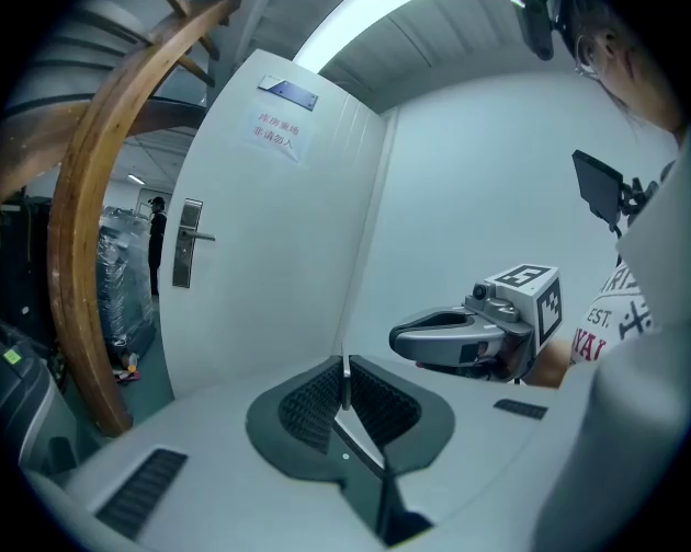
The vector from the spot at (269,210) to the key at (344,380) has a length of 72.4 centimetres.
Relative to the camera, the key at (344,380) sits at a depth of 9.6 centimetres.
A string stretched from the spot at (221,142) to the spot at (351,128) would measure 68.6 centimetres.
